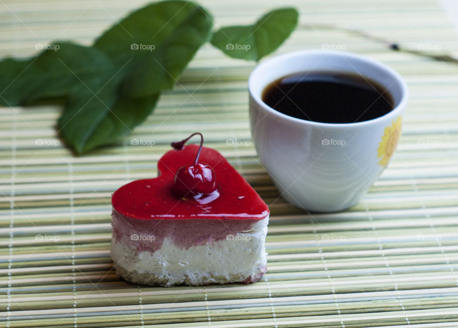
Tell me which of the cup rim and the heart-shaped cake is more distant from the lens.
the cup rim
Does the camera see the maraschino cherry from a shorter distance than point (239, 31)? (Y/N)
Y
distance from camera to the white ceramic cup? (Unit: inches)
15.6 inches
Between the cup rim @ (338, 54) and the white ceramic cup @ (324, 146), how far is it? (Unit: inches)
2.8 inches
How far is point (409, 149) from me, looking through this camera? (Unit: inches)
18.7 inches
